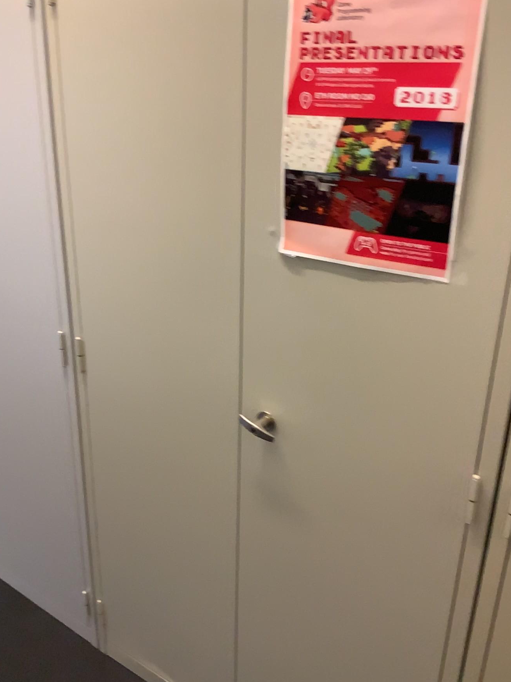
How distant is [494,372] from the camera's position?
93 centimetres

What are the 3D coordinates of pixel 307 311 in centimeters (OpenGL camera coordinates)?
(9, 5, -110)

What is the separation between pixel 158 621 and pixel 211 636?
0.19m

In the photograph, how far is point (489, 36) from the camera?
80 centimetres

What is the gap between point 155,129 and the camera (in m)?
1.17

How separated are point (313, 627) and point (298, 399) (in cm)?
52

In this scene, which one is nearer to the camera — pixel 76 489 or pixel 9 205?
pixel 9 205

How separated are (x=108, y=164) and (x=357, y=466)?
77cm

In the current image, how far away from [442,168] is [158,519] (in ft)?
3.48

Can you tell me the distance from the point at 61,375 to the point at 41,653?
0.87 meters

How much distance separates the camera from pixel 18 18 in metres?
1.31

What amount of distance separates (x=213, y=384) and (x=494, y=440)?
1.83 feet

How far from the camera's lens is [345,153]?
0.95 metres

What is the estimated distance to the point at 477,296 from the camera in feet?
2.99

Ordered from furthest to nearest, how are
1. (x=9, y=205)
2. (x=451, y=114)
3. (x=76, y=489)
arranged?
1. (x=76, y=489)
2. (x=9, y=205)
3. (x=451, y=114)

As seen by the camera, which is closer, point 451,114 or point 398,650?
point 451,114

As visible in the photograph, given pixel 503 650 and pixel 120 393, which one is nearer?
pixel 503 650

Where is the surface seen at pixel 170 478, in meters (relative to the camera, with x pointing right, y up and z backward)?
(-0.20, -0.32, -1.45)

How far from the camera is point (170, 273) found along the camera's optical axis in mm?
1257

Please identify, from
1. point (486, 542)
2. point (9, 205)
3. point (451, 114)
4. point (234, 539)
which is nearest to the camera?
point (451, 114)

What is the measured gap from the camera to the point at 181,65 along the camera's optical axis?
1097mm

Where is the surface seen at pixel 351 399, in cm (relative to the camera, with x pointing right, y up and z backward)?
(17, -10, -110)

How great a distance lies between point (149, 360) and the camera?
1.37m
